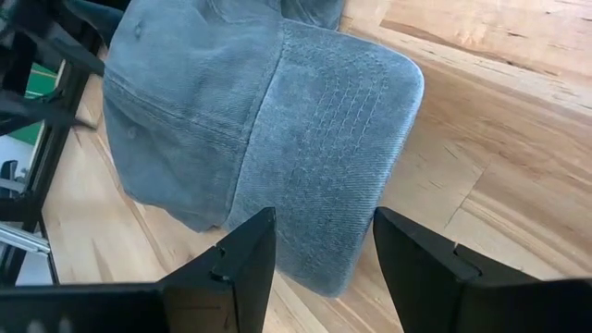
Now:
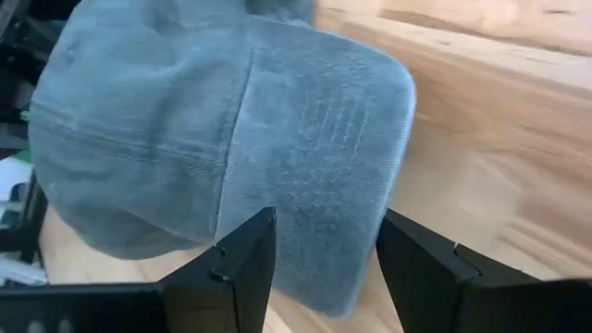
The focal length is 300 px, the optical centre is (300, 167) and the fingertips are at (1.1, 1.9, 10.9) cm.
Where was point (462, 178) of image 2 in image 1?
[436, 159]
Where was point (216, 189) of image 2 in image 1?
[236, 164]
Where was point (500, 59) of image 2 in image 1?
[471, 68]
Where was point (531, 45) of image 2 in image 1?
[494, 59]
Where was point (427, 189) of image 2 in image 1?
[409, 167]
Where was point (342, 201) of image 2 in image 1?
[348, 174]
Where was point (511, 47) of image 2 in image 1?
[480, 59]
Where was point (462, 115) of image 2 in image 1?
[440, 110]
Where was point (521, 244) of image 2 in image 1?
[478, 213]
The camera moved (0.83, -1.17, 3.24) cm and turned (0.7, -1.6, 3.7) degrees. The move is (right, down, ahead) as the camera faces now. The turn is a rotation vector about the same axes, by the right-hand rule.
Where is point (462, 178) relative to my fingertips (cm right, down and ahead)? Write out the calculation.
In image 1: (436, 159)
Lens distortion: small
Without the rotation = (436, 159) rotated by (-0.7, 1.6, -3.7) degrees = (445, 153)
Parallax in y = 153 - 178 = -25 px
Pixels from centre = 153 - 167 = -14 px
Depth = (focal length * move down - pixels from centre * move ahead) / parallax = (300 * (-1.17) - (-14) * 3.24) / (-25) = (-351 - (-45.36)) / (-25) = -305.64 / (-25) = 12.2 cm
Right of the camera = (x - centre x) * depth / focal length = (462 - 300) * 12.2 / 300 = 6.6 cm
Down from the camera = (y - centre y) * depth / focal length = (178 - 167) * 12.2 / 300 = 0.4 cm
From the fingertips = (right, down, depth) - fingertips = (6.6, 0.4, 12.2) - (1.1, 1.9, 10.9) = (5.5, -1.5, 1.3) cm
Would the fingertips close on that exact spot? no
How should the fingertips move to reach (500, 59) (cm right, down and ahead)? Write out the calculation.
In image 1: (471, 68)
Lens distortion: small
Without the rotation = (471, 68) rotated by (-0.7, 1.6, -3.7) degrees = (475, 59)
Parallax in x = 475 - 500 = -25 px
Pixels from centre = 475 - 300 = 175 px
Depth = (focal length * move right - pixels from centre * move ahead) / parallax = (300 * 0.83 - 175 * 3.24) / (-25) = (249 - 567) / (-25) = -318 / (-25) = 12.7 cm
Right of the camera = (x - centre x) * depth / focal length = (500 - 300) * 12.7 / 300 = 8.5 cm
Down from the camera = (y - centre y) * depth / focal length = (59 - 167) * 12.7 / 300 = -4.6 cm
From the fingertips = (right, down, depth) - fingertips = (8.5, -4.6, 12.7) - (1.1, 1.9, 10.9) = (7.4, -6.5, 1.8) cm
Would the fingertips close on that exact spot? no
